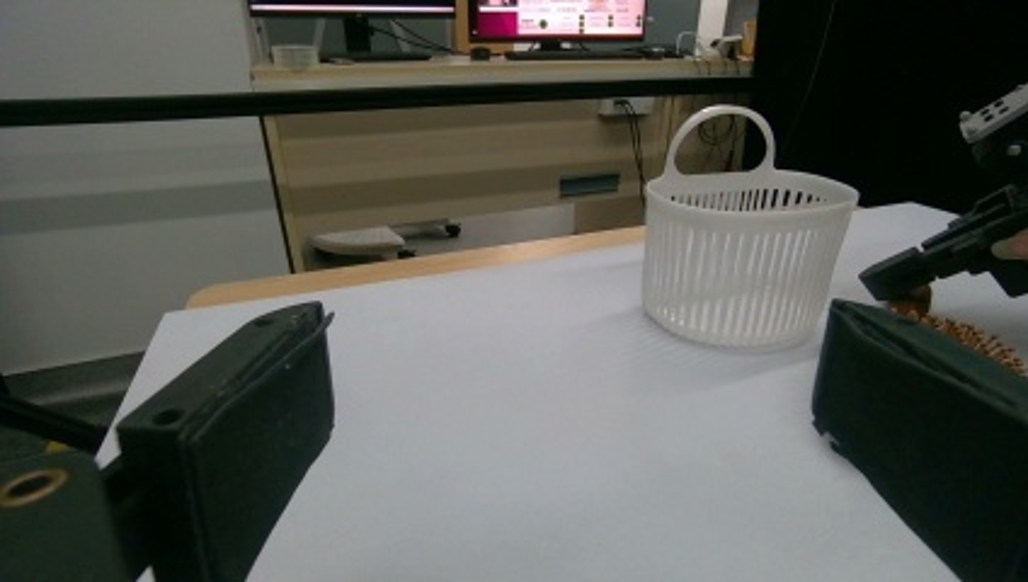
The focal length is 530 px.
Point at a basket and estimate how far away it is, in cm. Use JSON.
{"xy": [743, 226], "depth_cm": 29.8}
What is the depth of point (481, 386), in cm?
30.5
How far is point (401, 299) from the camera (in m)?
0.41
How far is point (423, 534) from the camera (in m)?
0.21
